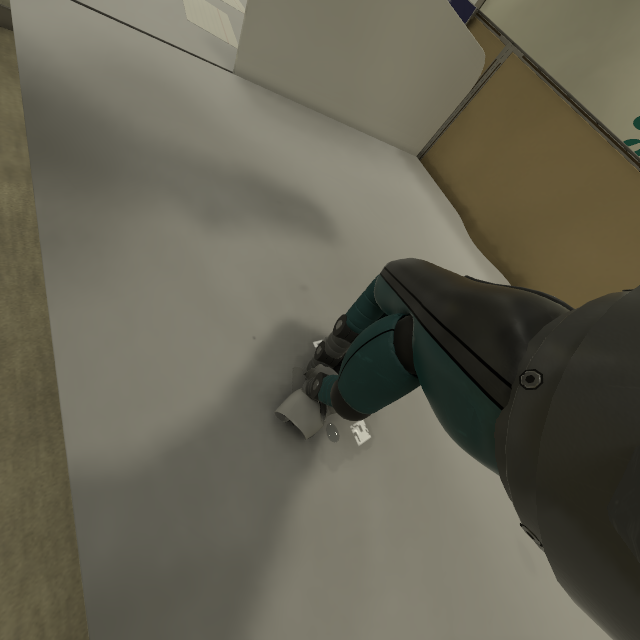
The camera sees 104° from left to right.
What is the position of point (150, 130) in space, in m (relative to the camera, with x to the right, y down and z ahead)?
(-0.152, -0.170, 0.223)

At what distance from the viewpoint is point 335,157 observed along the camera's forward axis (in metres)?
0.396

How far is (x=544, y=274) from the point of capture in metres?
0.523

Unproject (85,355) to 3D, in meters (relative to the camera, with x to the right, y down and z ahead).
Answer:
(-0.120, 0.018, 0.128)

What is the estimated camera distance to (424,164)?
2.206ft

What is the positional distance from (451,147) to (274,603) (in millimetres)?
827

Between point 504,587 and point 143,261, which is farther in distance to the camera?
point 504,587

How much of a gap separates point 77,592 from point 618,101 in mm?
2584

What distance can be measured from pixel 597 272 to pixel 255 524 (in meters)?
0.674

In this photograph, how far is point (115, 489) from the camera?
4.38 inches

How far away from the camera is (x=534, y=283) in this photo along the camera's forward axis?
53.8cm

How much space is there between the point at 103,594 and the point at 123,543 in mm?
15

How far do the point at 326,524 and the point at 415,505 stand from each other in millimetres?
76

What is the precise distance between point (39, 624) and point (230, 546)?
79.8cm

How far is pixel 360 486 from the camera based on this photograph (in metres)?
0.168

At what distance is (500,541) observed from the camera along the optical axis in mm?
205

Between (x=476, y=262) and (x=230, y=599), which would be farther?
(x=476, y=262)

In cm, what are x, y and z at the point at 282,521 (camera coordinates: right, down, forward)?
(-2.1, 11.0, 13.7)

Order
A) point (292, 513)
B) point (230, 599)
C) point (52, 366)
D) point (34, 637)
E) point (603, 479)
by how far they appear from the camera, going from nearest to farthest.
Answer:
point (603, 479)
point (230, 599)
point (292, 513)
point (34, 637)
point (52, 366)

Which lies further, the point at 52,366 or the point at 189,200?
the point at 52,366

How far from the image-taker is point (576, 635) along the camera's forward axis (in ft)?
0.654

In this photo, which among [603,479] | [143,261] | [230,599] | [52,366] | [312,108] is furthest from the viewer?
[52,366]

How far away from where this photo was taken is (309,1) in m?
0.322
